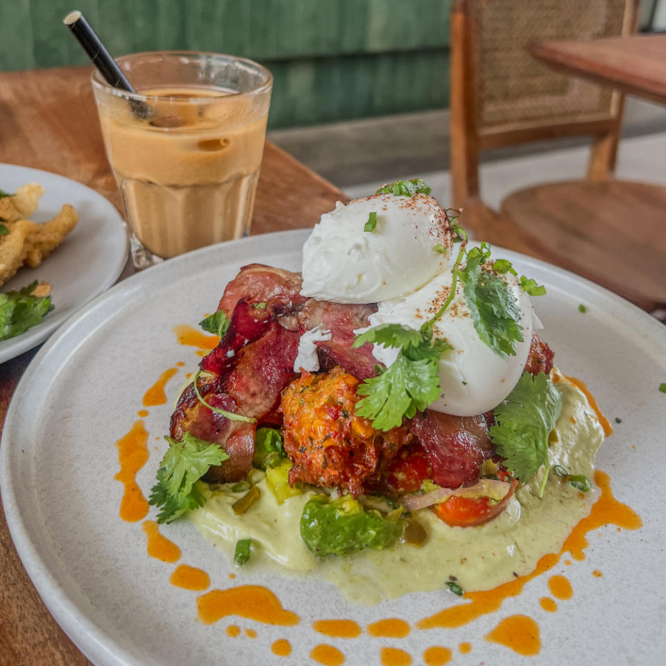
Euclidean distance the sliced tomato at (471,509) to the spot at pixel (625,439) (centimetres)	8
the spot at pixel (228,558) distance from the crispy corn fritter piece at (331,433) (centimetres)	6
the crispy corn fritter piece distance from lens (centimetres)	38
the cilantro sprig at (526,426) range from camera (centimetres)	39
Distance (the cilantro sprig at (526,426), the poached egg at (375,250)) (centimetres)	9
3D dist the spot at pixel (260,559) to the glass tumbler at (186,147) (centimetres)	22
